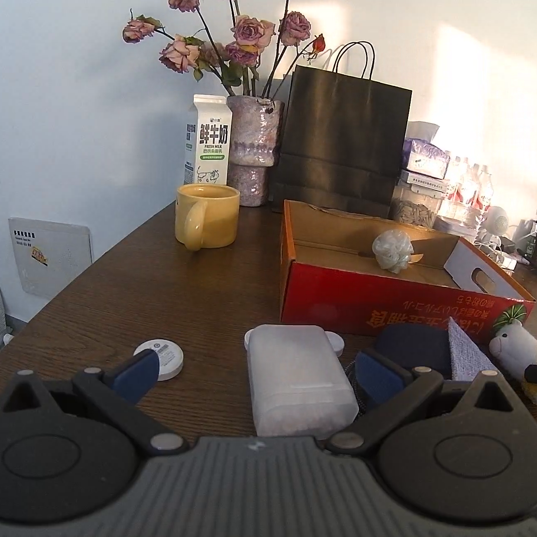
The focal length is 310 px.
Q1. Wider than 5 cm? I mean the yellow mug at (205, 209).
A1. Yes.

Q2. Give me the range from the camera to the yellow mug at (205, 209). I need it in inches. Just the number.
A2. 15.7

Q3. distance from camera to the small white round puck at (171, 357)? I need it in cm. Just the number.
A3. 23.4

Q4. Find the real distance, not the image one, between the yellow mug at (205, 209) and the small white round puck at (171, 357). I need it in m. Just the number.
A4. 0.224

